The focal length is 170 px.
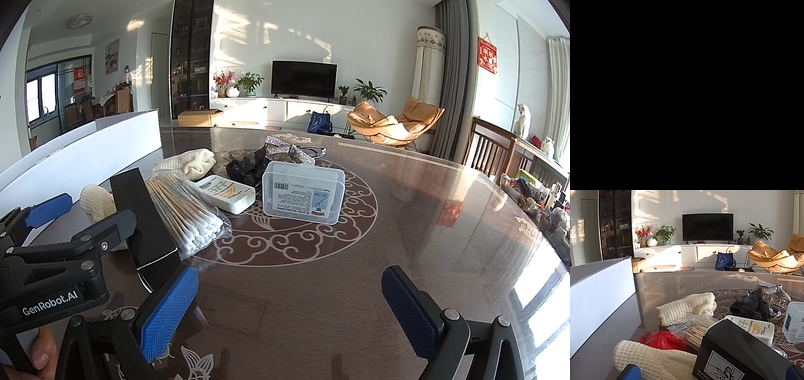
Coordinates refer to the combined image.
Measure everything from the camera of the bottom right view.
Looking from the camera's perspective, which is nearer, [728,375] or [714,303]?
[728,375]

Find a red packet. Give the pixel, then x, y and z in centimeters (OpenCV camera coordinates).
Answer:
[660,341], at (-3.2, 6.4, 19.4)

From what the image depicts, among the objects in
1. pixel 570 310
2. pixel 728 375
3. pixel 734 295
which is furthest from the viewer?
pixel 734 295

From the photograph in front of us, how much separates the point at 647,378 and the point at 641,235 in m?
3.307

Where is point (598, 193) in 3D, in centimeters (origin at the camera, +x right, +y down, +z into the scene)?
(-187.1, -197.3, 292.2)

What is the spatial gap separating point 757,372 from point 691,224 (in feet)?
9.952

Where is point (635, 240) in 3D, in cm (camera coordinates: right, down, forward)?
(-98.8, -86.7, 318.8)

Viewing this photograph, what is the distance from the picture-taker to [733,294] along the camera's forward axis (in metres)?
0.426

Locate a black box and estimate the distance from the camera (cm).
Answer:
(744,375), 10.4 cm

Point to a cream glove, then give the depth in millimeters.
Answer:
(665,377), 133 millimeters

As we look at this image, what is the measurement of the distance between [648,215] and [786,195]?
2.469m

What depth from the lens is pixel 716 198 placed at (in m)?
2.758

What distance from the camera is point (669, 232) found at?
9.991 feet

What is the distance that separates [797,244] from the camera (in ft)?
6.433

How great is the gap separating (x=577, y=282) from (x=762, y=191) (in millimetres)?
3132

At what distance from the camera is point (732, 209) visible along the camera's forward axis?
2750 mm

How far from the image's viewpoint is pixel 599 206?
3.064m

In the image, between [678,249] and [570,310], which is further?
[678,249]

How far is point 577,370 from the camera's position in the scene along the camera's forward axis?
0.197 m

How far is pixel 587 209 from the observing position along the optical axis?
388.2cm
